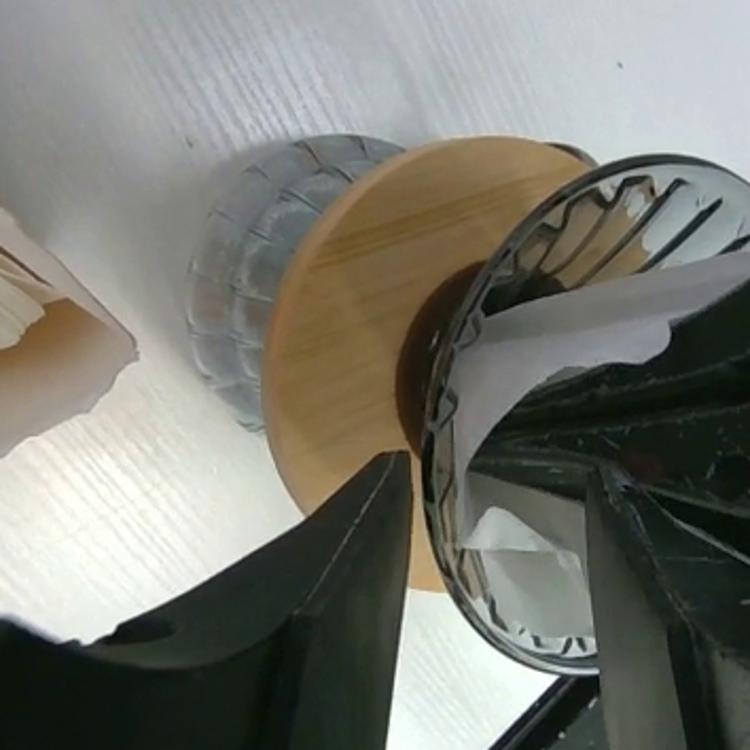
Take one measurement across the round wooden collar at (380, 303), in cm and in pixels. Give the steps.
Actual span ≈ 9.2 cm
Edge pixels: (277, 465), (488, 138)
Apparent span = √((488 - 277)² + (465 - 138)²) = 389 px
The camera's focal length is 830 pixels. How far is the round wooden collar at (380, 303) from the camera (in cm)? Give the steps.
Distance from the camera = focal length · actual span / apparent span = 830 · 9.2 / 389 = 19.6 cm
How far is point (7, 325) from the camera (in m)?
0.14
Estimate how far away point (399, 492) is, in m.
0.13
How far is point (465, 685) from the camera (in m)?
0.38
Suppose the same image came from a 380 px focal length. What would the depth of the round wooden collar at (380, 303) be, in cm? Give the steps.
Distance from the camera = focal length · actual span / apparent span = 380 · 9.2 / 389 = 9.0 cm
